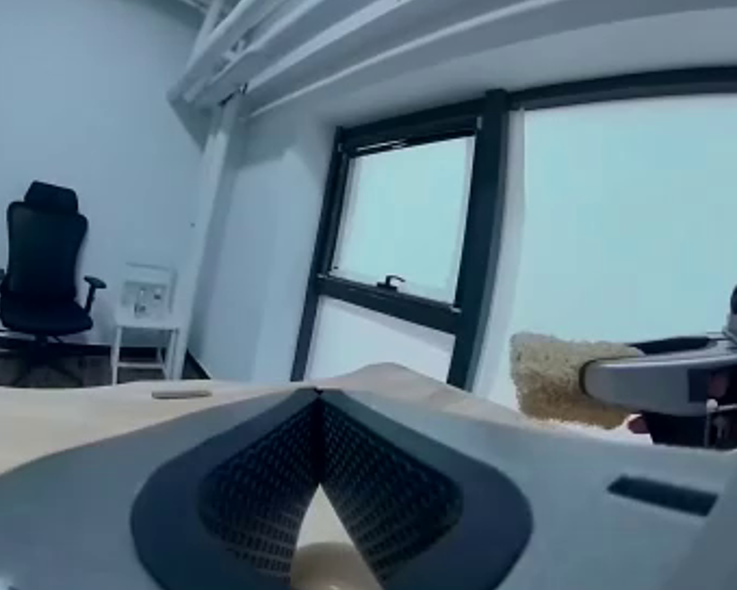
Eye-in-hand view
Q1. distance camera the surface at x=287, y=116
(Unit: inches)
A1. 66.1 in

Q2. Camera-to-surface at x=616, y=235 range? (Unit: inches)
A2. 37.7 in

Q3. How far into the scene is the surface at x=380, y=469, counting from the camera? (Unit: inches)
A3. 3.2 in

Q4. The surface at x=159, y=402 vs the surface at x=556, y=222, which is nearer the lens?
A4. the surface at x=159, y=402

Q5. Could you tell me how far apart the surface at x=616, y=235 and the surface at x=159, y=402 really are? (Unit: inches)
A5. 52.0 in

